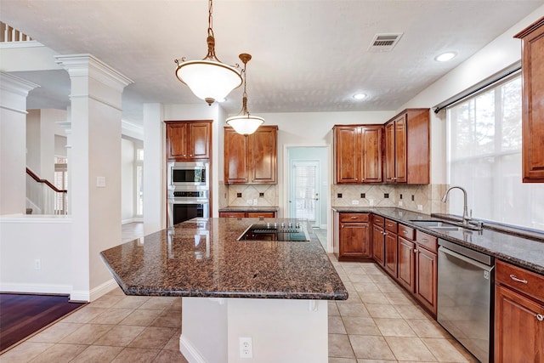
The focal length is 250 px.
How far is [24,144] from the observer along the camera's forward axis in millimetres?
3291

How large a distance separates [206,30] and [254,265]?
206 cm

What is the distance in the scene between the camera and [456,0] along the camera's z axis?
184 cm

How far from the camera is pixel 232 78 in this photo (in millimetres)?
1571

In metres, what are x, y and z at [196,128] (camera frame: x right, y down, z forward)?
(-1.27, -0.89, 4.21)

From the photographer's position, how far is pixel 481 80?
2.51 m

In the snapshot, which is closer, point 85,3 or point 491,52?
point 85,3

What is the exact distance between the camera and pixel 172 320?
2.39 metres

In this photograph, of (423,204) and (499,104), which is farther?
(423,204)

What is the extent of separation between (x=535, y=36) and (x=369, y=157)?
2.84 meters

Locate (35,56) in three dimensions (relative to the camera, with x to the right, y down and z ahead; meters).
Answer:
(-2.80, -1.48, 2.95)

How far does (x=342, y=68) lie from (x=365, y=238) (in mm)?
2633

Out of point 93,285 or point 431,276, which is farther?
point 93,285

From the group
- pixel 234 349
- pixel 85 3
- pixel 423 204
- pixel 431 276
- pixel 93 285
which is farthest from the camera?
pixel 423 204

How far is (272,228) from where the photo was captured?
235 centimetres

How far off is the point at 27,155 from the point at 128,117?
2419 millimetres

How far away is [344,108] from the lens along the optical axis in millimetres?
4535

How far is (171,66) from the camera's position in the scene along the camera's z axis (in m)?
2.90

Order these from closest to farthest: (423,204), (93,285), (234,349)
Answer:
(234,349) < (93,285) < (423,204)

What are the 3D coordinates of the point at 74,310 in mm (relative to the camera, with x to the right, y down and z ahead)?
(-2048, 1339, 2580)

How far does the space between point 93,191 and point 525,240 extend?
4.09 metres

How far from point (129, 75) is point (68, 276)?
8.33 feet

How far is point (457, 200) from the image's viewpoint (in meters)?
3.04
